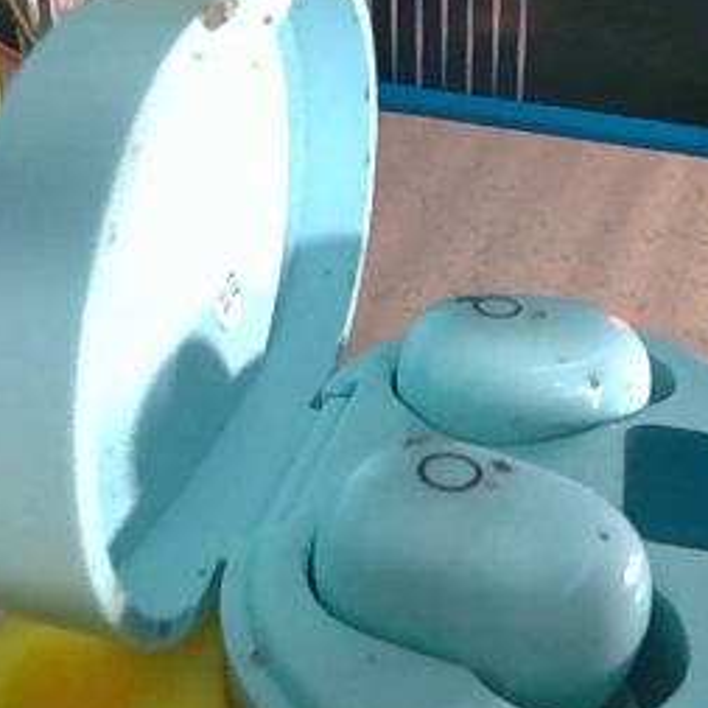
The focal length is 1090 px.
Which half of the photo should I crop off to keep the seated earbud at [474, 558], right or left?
left
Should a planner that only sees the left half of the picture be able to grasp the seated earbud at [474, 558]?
no
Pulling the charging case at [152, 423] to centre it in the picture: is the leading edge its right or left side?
right
